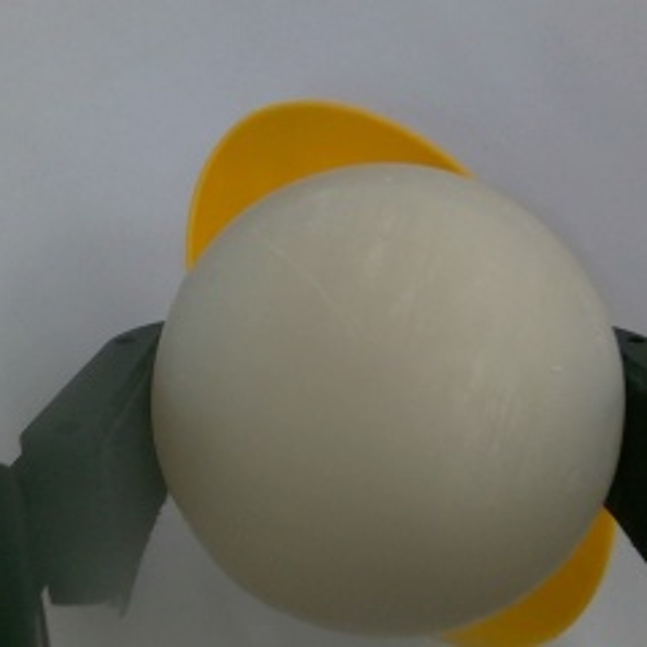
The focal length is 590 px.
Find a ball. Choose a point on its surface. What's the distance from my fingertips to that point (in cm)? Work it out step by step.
Where the fingertips would meet: pixel (368, 357), depth ~ 11.2 cm
Ball: pixel (389, 400), depth ~ 6.7 cm
Ahead = object depth - fingertip depth = 6.7 - 11.2 = -4.5 cm
Right of the fingertips ~ -0.1 cm
Down from the fingertips ~ 0.2 cm
Total distance = sqrt(ahead**2 + right**2 + down**2) = sqrt((-4.5)**2 + (-0.1)**2 + 0.2**2) = 4.5 cm
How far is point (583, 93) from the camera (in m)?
0.189
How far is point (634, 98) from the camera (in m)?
0.188
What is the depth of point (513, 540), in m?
0.068
